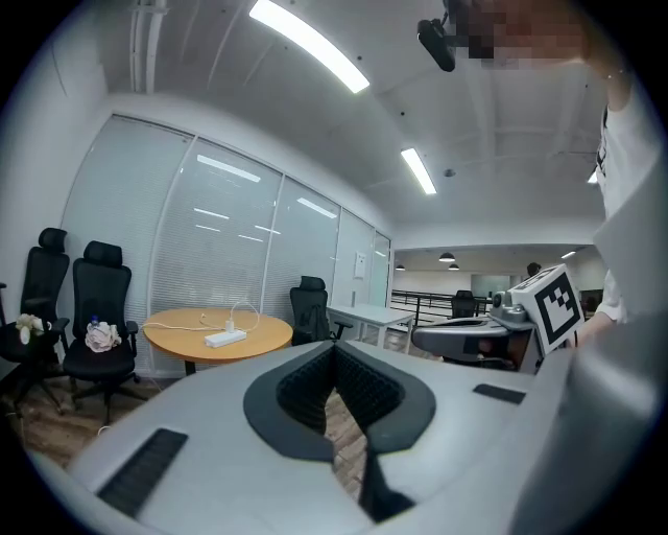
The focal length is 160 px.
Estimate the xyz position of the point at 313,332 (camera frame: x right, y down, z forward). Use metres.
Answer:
(-0.197, 0.677, 1.491)

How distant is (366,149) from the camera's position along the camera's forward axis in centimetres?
234.7

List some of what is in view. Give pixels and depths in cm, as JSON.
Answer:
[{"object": "power strip", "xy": [224, 340], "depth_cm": 62.7}]

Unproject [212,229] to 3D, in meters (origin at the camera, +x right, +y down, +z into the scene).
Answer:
(-1.116, -0.330, 1.226)

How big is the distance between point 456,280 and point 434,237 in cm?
260.2

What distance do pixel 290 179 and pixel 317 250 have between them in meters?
0.985

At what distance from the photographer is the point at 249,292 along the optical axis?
1.482 meters

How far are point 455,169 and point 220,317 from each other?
158.16 inches

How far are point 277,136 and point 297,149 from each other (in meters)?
0.339

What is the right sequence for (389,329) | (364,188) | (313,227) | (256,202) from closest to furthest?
(256,202), (313,227), (364,188), (389,329)

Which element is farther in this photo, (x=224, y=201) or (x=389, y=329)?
(x=389, y=329)

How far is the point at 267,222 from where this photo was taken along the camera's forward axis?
5.294 ft

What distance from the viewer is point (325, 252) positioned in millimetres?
2190

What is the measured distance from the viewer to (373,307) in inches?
94.94

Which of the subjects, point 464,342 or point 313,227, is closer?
point 464,342

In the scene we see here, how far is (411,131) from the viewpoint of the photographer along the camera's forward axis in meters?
1.825

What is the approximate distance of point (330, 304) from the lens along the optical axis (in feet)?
7.366

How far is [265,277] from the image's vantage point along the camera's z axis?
62.69 inches
